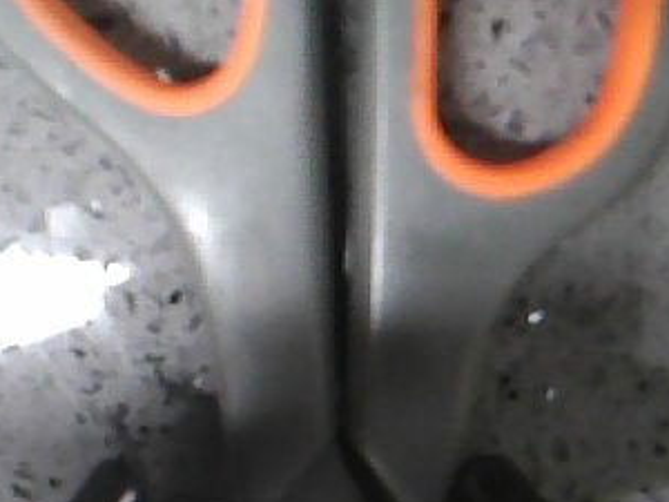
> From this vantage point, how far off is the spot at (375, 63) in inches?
Roughly 4.3 inches from the viewpoint.
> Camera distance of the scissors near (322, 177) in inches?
It's 4.4 inches away.
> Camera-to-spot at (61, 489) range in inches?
About 5.0 inches from the camera.
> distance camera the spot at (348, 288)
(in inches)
Depth: 4.6 inches.
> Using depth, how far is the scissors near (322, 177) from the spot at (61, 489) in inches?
1.9 inches or so.
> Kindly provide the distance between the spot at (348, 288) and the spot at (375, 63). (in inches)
Around 0.9 inches.
